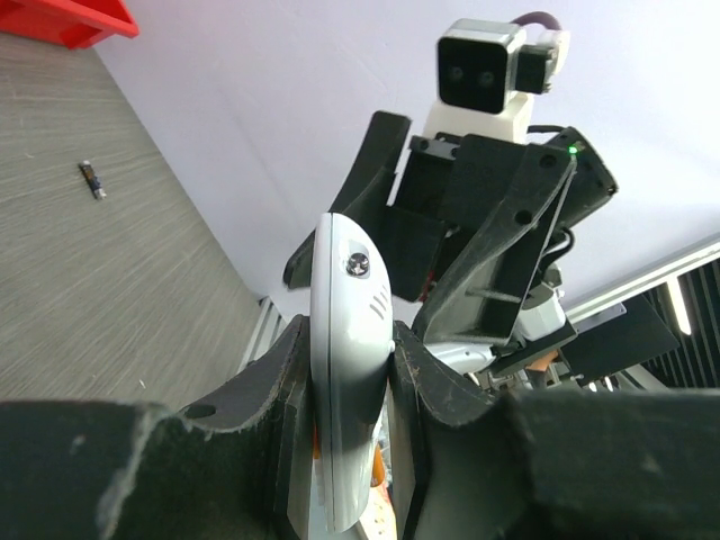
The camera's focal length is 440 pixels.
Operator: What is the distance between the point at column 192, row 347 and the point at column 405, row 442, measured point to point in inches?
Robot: Somewhere around 18.8 inches.
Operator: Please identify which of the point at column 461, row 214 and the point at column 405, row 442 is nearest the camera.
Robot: Pretty sure it's the point at column 405, row 442.
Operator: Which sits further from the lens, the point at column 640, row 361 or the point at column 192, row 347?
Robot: Looks like the point at column 640, row 361.
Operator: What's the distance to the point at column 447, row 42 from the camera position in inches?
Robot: Depth: 9.1 inches.
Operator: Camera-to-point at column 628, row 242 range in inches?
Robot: The point at column 628, row 242 sits about 31.3 inches away.
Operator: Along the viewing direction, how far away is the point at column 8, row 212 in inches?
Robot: 13.7 inches or so.
